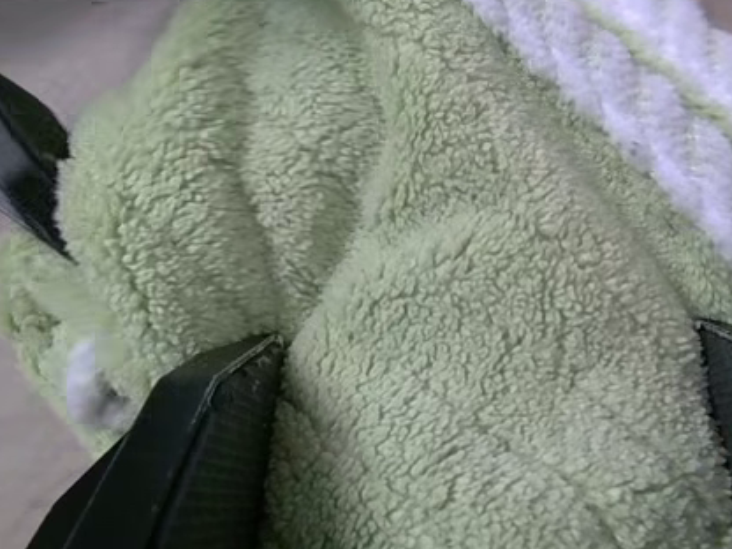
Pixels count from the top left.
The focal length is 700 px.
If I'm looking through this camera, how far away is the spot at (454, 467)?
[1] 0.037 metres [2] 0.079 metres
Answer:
[2]
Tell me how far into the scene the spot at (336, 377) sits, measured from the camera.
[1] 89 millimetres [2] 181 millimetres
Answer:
[1]
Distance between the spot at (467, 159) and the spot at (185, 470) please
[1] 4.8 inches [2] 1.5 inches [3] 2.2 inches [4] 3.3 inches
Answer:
[3]
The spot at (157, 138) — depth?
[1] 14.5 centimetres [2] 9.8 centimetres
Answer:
[2]
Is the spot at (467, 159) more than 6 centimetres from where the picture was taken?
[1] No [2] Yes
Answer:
[2]
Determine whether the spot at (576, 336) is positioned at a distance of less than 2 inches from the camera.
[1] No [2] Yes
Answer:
[1]
